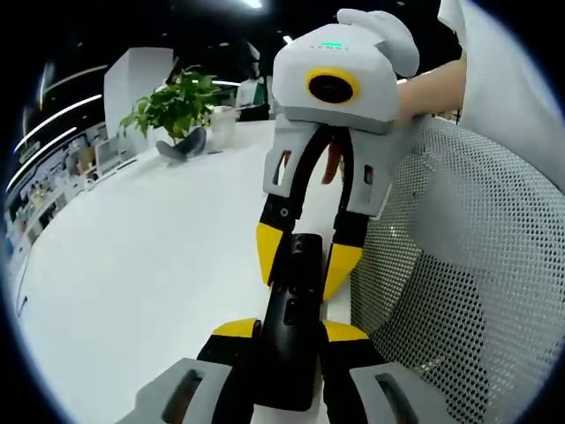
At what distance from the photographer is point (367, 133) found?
0.103 metres

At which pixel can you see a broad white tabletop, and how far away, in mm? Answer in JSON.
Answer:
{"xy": [151, 266], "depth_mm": 161}

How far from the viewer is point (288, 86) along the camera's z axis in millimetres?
77

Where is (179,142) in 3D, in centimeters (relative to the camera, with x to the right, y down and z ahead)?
(-37.6, -28.6, 48.6)

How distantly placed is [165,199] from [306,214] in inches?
10.15

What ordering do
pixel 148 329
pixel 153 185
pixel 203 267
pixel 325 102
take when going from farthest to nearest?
1. pixel 153 185
2. pixel 203 267
3. pixel 148 329
4. pixel 325 102

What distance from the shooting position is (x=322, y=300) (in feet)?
0.447

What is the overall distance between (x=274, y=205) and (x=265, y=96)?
5.790ft

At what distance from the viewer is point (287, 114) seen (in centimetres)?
10.3

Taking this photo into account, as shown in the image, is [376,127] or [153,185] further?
[153,185]

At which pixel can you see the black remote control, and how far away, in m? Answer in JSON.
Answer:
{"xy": [291, 326], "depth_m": 0.102}

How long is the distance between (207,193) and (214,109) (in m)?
0.343

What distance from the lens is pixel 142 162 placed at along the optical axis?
21.81 inches

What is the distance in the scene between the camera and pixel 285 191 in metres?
0.122

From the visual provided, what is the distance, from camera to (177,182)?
339 mm

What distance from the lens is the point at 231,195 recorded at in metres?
0.280

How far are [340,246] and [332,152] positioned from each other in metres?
0.080

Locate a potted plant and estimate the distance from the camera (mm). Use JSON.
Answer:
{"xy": [177, 106], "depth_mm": 400}

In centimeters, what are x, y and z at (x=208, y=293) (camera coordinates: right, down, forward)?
(-7.3, 5.6, 14.4)

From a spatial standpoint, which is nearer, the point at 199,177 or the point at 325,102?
the point at 325,102
